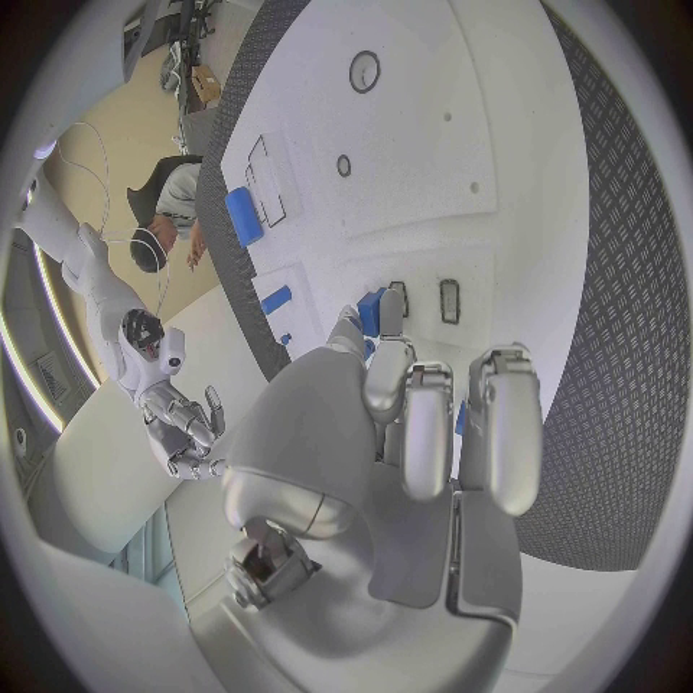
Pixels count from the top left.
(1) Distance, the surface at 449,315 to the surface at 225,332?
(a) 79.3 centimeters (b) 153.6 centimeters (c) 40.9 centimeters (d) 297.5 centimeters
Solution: b
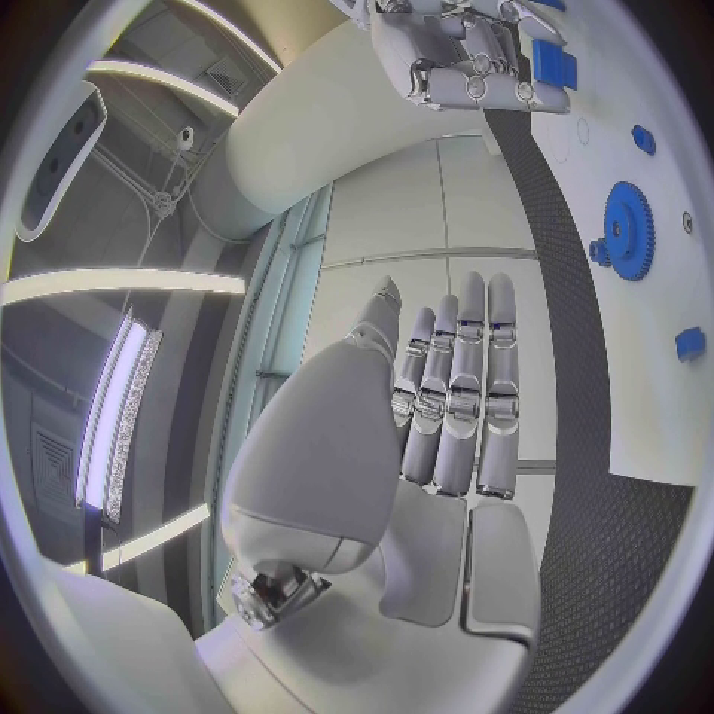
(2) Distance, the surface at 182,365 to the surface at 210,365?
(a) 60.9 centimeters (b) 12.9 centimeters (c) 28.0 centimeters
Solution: c
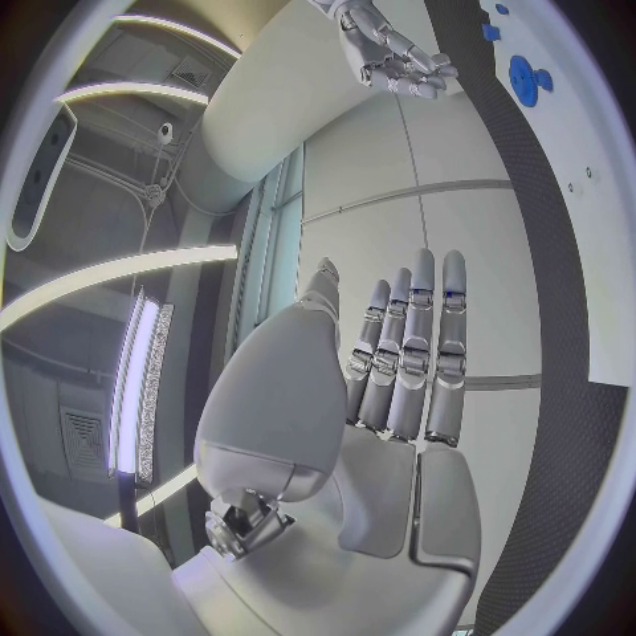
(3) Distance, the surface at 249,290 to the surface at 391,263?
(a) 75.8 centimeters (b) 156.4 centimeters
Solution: b
